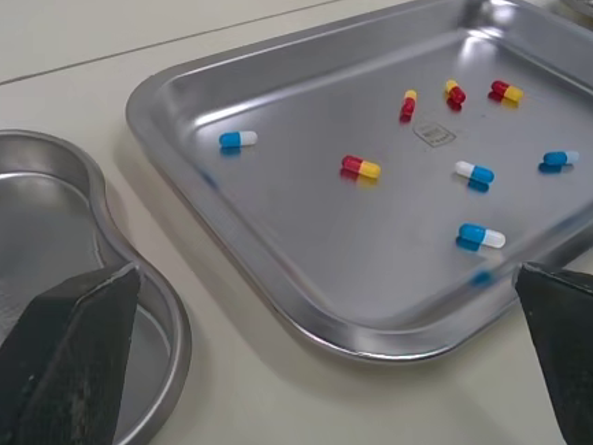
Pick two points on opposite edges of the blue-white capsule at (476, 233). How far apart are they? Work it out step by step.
True span ≈ 2.1 cm
Opposite edges: (459, 230), (504, 240)
Span in the image = sqrt((504 - 459)^2 + (240 - 230)^2) = 46 px
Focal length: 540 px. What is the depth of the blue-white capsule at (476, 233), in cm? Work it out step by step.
Depth = focal length * true span / span in the image = 540 * 2.1 / 46 = 24.7 cm
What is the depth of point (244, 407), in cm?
18.6
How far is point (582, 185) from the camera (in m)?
0.28
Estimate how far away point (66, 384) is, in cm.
6.8
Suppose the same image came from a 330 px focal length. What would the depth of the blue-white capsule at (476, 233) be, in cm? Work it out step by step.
Depth = focal length * true span / span in the image = 330 * 2.1 / 46 = 15.1 cm
